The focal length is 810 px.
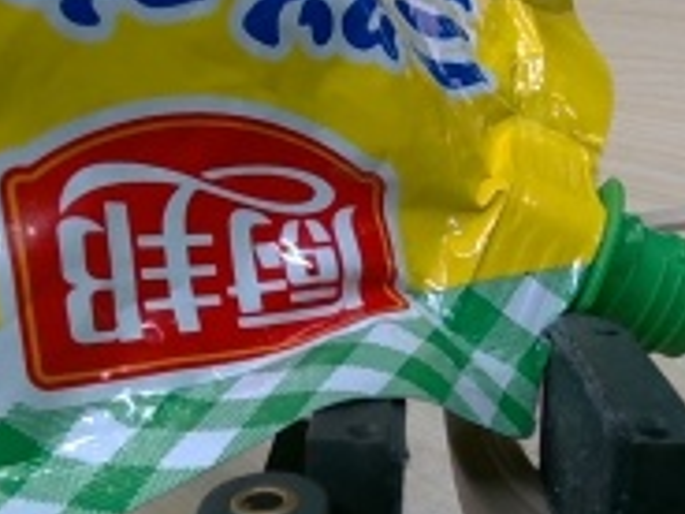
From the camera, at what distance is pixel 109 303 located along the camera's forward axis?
86mm

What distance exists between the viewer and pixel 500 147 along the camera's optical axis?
119mm

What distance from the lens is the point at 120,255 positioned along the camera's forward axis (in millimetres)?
86

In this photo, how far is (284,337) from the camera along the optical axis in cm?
8.0

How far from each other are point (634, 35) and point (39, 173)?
1.237ft

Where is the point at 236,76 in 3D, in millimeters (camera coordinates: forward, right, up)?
(93, -11, 20)

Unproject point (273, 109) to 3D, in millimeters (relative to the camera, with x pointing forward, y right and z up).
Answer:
(96, -8, 17)

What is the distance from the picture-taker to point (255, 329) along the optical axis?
78 millimetres

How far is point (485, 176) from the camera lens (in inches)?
4.54

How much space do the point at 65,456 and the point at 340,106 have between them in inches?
2.09

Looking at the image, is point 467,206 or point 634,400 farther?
point 467,206

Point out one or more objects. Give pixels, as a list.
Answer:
- green spout (649, 277)

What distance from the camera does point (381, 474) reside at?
2.90 inches

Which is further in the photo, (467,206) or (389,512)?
(467,206)

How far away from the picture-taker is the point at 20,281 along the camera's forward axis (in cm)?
8.2
